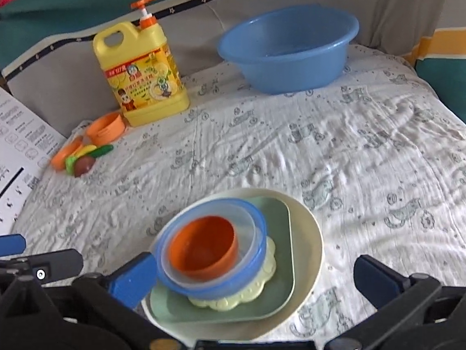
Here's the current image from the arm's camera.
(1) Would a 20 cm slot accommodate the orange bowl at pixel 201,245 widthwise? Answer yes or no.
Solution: Yes.
